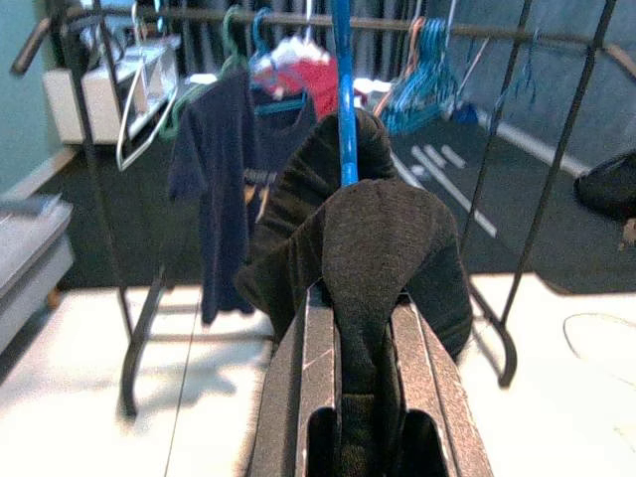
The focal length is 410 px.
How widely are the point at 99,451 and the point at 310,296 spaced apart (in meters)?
0.933

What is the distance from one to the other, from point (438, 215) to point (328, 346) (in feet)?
0.177

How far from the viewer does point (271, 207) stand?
18.5 cm

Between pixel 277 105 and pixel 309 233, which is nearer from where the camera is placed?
pixel 309 233

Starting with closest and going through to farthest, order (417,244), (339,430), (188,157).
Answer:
(339,430) < (417,244) < (188,157)

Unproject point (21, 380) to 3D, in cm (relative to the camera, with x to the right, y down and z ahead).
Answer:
(-68.4, 33.0, 92.2)

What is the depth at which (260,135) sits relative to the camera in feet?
2.592

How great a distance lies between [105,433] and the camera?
828mm

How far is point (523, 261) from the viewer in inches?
34.03

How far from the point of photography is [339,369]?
0.072 m

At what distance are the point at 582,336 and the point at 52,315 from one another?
1521 millimetres

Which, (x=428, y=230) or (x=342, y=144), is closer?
(x=428, y=230)

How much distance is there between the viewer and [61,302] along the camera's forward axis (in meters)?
1.150

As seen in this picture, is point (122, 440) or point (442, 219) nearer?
point (442, 219)

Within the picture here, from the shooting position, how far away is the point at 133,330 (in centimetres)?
90.8

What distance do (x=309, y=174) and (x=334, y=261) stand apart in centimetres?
9.3

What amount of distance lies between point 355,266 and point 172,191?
2.242ft

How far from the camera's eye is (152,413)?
87.5 cm

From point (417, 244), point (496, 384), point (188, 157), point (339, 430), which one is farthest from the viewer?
point (496, 384)

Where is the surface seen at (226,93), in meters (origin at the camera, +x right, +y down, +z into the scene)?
(-0.164, -0.248, 0.704)

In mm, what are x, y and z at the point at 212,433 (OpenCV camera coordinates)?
(-233, 427, 868)

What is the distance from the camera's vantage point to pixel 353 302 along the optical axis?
3.26 inches
